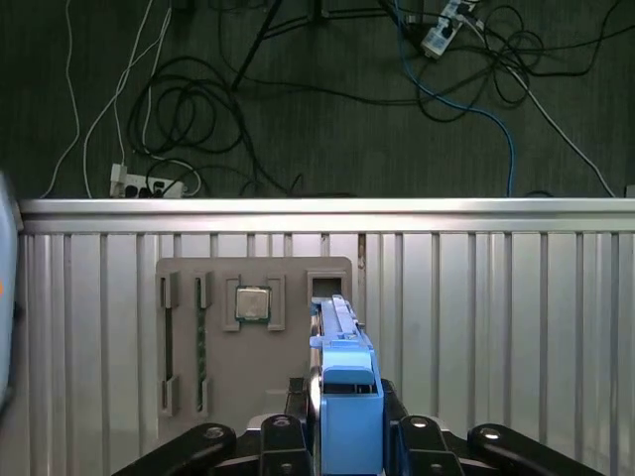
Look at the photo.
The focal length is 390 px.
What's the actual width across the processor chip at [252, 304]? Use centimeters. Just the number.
3.5
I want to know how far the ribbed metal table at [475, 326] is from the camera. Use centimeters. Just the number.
42.7
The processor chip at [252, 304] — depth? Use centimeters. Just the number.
40.3
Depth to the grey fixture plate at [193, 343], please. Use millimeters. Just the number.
411
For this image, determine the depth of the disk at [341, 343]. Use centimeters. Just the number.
14.6
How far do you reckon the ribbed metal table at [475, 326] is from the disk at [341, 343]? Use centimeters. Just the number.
33.0
